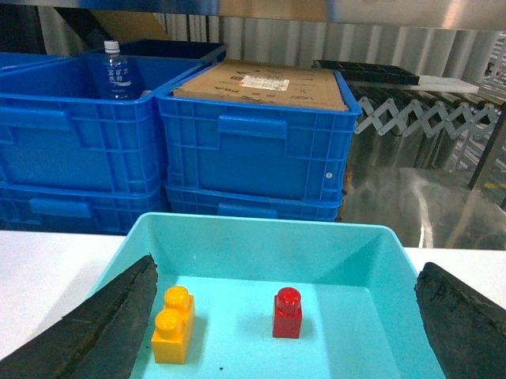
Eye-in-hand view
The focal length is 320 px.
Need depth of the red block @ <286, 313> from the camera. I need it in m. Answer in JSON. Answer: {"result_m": 0.349}
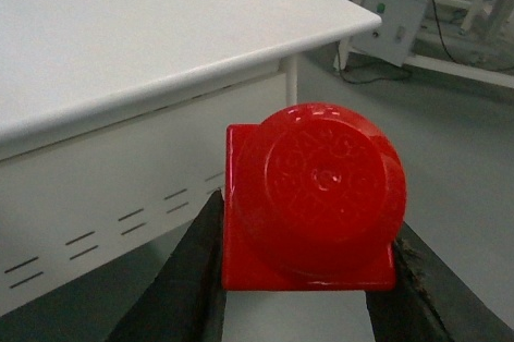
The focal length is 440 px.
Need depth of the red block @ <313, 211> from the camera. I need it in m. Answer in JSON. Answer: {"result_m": 0.068}
